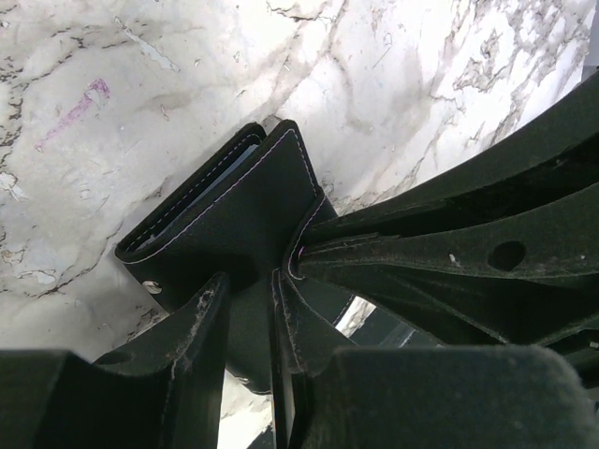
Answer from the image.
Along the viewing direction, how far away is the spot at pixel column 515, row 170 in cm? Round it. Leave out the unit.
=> 12
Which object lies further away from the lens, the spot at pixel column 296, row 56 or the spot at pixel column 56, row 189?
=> spot at pixel column 296, row 56
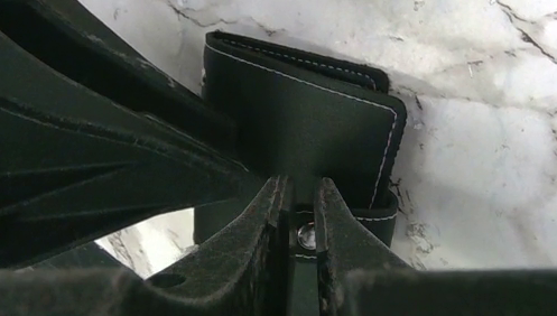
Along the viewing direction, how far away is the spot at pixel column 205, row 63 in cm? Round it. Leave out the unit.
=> 18
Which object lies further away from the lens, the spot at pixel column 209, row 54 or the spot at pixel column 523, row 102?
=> spot at pixel column 209, row 54
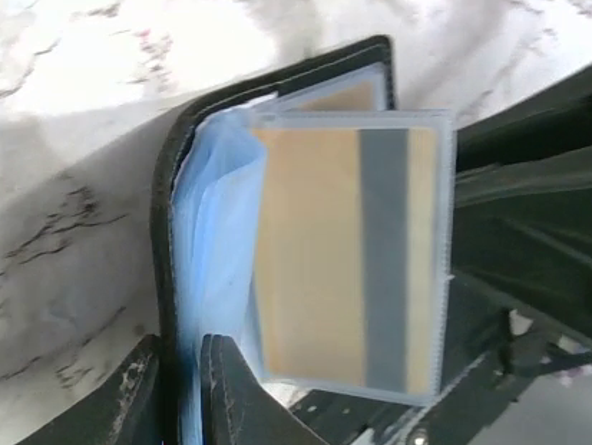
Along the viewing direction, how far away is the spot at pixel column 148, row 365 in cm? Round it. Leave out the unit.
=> 12
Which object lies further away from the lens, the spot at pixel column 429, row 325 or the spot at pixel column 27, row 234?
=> spot at pixel column 429, row 325
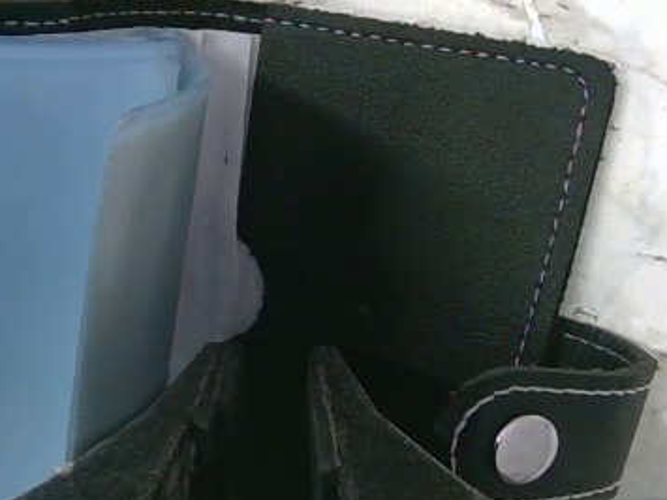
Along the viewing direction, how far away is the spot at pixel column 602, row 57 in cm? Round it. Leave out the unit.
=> 13
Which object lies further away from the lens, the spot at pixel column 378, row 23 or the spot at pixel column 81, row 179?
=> spot at pixel column 378, row 23
